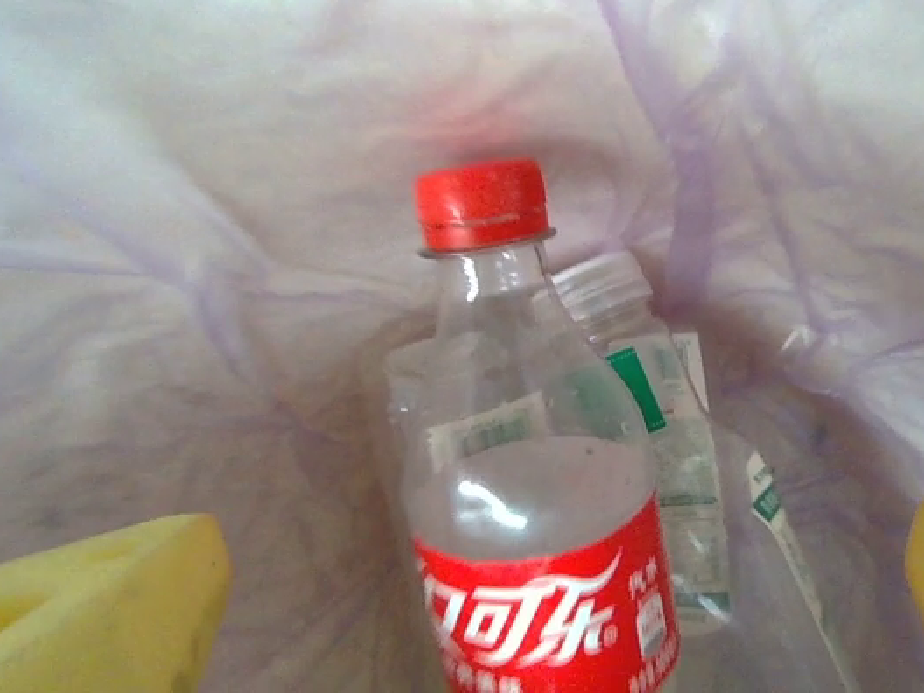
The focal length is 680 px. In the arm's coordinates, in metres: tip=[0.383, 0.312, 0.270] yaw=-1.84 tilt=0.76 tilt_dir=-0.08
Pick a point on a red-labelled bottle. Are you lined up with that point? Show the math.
Red-labelled bottle: at (531, 466)
Where the gripper would land if lowered vertically: (612, 522)
Gap right in the picture ≈ -0.018 m
Gap up in the picture ≈ 0.012 m
Picture right, in the arm's axes = (cos(yaw), sin(yaw)) = (cos(-1.84), sin(-1.84)) = (-0.266, -0.964)
Picture up, in the arm's axes = (-sin(yaw), cos(yaw)) = (0.964, -0.266)
Move = gap right × picture right + gap up × picture up = -0.018 × (-0.266, -0.964) + 0.012 × (0.964, -0.266) = (0.016, 0.014) m
Goal = tip + move = (0.383, 0.312) + (0.016, 0.014) = (0.399, 0.326) m
Length of the move = √(0.016² + 0.014²) = 0.021 m
Lined up (within 0.02 m)? 0.021 ≥ 0.02, so no
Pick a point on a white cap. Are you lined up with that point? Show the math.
White cap: at (604, 282)
Where the gripper would land if lowered vertically: (612, 522)
Gap right in the picture ≈ -0.007 m
Gap up in the picture ≈ 0.076 m
Picture right, in the arm's axes = (cos(yaw), sin(yaw)) = (cos(-1.84), sin(-1.84)) = (-0.266, -0.964)
Picture up, in the arm's axes = (-sin(yaw), cos(yaw)) = (0.964, -0.266)
Move = gap right × picture right + gap up × picture up = -0.007 × (-0.266, -0.964) + 0.076 × (0.964, -0.266) = (0.075, -0.013) m
Goal = tip + move = (0.383, 0.312) + (0.075, -0.013) = (0.458, 0.299) m
Length of the move = √(0.075² + (-0.013)²) = 0.076 m
Lined up (within 0.02 m)? 0.076 ≥ 0.02, so no
